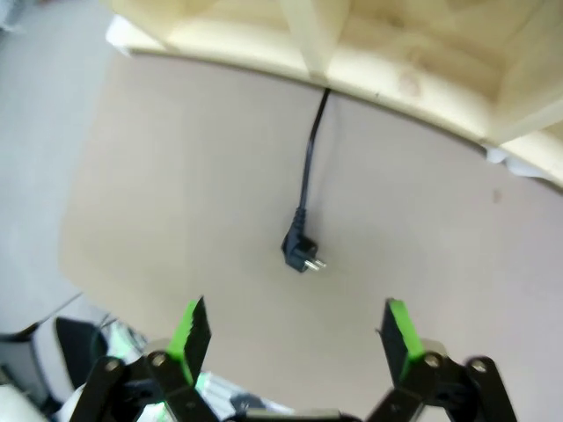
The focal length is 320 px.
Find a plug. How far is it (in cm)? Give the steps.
Location: (300, 250)
Edge pixels: (281, 248), (309, 238)
Apparent size = √((309 − 281)² + (248 − 238)²) = 30 px
Real size ≈ 3.4 cm
Depth = focal length × real size / apparent size = 320 × 3.4 / 30 = 36.3 cm
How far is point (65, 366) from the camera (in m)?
1.02
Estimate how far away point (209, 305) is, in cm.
40.3
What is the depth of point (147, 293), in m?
0.43
